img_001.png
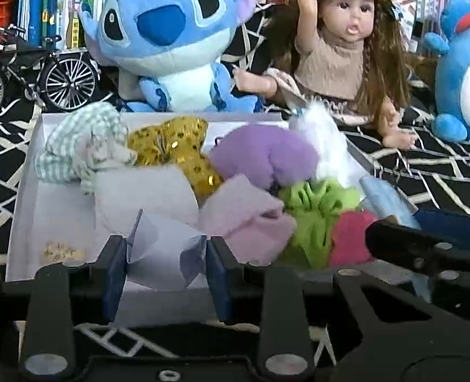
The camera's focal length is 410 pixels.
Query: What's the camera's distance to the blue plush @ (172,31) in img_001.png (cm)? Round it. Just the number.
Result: 37
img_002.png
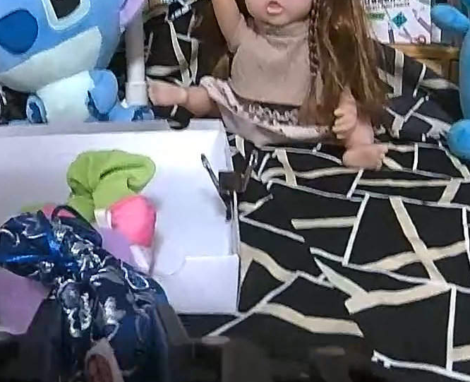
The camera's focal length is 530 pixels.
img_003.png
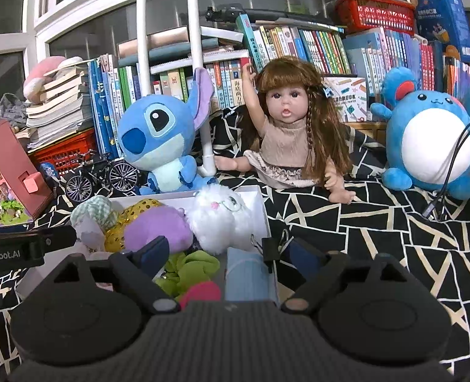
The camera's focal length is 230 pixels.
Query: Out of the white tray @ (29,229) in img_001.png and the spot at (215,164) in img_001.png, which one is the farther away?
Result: spot at (215,164) in img_001.png
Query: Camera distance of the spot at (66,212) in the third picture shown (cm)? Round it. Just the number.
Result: 39
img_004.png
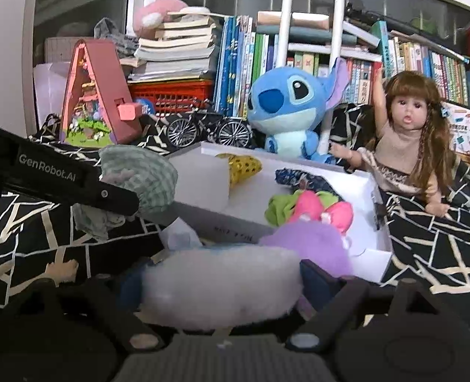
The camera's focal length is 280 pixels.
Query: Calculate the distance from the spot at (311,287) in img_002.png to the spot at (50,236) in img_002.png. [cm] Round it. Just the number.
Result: 17
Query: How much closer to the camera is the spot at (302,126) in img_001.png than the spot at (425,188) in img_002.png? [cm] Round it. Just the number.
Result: 8
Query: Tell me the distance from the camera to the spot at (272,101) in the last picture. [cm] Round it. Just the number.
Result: 44
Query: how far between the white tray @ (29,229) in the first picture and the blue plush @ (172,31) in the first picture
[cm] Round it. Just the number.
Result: 23
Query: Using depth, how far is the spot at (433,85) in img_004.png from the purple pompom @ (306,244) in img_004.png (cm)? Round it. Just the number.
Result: 40
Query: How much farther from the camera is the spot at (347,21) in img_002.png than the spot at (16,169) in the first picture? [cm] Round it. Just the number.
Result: 14
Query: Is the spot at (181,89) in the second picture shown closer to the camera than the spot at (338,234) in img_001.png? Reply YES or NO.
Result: NO.
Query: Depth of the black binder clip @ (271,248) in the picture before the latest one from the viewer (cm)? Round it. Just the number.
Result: 22
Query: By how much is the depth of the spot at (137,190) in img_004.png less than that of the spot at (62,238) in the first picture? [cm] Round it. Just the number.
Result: 6
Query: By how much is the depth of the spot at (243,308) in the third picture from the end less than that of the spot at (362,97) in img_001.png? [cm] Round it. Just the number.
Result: 24
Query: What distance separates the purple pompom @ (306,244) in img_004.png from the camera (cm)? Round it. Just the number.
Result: 20
